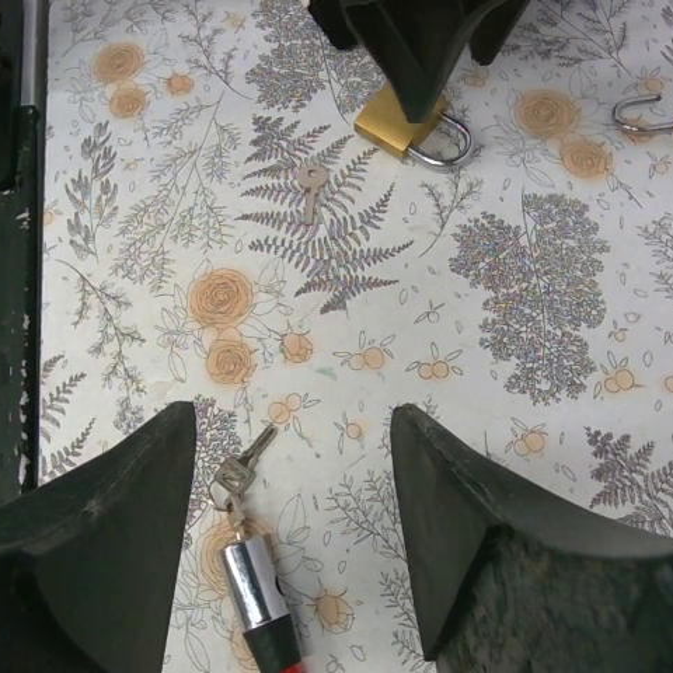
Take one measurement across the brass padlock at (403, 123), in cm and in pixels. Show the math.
Physical span ≈ 7.4 cm
Opposite edges: (359, 113), (472, 139)
Apparent span = sqrt((472 - 359)^2 + (139 - 113)^2) = 116 px
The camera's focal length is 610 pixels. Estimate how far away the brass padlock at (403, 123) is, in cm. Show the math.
Depth = focal length * physical span / apparent span = 610 * 7.4 / 116 = 38.9 cm
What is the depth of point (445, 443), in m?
0.111
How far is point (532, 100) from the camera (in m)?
0.390
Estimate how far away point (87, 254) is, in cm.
38.8
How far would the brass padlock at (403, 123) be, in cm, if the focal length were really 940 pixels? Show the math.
Depth = focal length * physical span / apparent span = 940 * 7.4 / 116 = 60.0 cm
